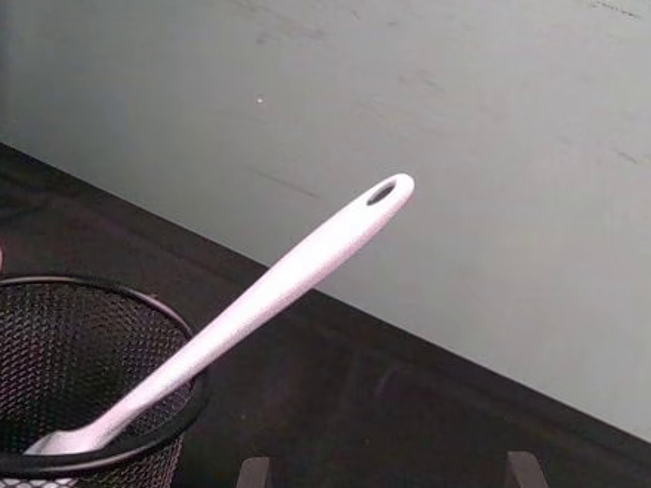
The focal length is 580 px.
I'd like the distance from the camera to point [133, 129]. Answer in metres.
Maybe 0.82m.
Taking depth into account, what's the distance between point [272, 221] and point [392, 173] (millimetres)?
The distance is about 182mm.
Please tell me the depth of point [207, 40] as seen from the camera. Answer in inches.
29in from the camera.
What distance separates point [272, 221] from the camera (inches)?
It's about 31in away.
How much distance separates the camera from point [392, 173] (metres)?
0.72m or so.
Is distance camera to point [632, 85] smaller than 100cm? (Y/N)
Y.
